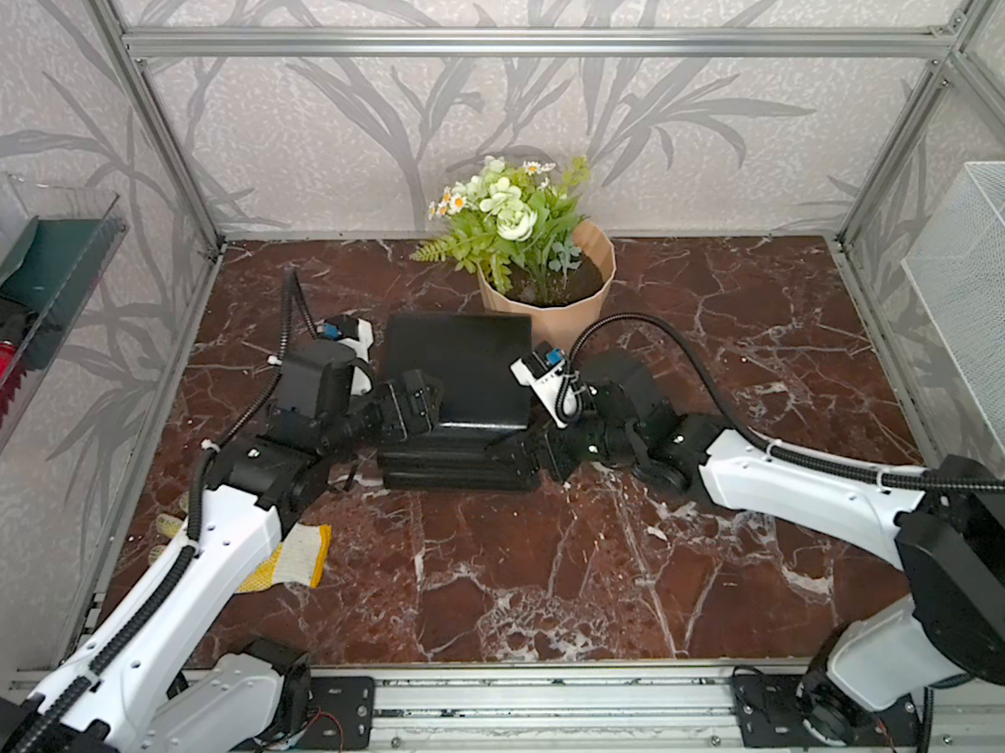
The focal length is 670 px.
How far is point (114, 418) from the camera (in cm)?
98.3
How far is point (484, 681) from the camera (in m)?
0.781
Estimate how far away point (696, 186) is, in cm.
120.0
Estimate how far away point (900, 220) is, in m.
1.142
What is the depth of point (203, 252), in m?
1.253
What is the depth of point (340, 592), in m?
0.839
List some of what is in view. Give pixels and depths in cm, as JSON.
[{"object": "aluminium base rail", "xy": [412, 750], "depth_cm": 73.0}]
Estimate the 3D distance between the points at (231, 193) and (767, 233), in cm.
98.6
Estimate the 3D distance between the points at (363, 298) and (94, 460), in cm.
45.3
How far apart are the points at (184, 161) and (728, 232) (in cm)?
97.0
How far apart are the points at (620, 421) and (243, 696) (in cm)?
42.0
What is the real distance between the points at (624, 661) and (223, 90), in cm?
97.6
